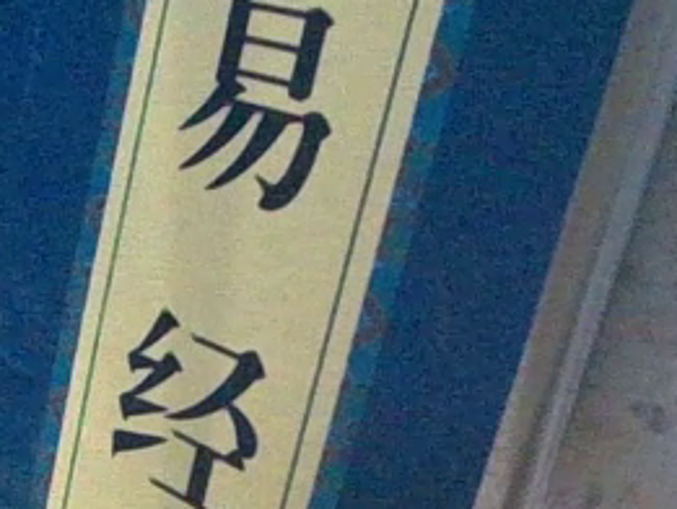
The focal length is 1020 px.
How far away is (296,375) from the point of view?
86mm

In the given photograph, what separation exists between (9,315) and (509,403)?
0.179ft

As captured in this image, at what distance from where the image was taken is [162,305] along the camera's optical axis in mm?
94

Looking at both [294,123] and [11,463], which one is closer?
[294,123]

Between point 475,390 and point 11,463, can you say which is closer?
point 475,390

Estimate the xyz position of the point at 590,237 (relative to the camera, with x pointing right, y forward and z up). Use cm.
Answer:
(2.0, 8.1, 0.1)

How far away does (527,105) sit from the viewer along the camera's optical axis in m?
0.077

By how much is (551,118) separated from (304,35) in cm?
2.2

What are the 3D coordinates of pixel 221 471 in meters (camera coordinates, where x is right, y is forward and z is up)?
(-0.011, 0.090, -0.020)

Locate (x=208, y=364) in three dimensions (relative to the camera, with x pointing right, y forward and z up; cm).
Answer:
(-1.2, 9.1, -1.0)

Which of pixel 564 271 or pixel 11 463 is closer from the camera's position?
pixel 564 271

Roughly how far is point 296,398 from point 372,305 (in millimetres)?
11

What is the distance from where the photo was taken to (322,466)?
0.085m

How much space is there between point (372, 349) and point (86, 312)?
3.2cm

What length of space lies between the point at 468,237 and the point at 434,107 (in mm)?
10

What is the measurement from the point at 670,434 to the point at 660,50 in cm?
3.1

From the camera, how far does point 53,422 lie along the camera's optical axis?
4.01 inches

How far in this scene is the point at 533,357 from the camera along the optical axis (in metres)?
0.080

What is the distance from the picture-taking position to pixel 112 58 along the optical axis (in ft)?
0.318

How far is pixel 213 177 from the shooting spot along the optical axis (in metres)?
0.090

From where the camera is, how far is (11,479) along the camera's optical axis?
0.106 meters
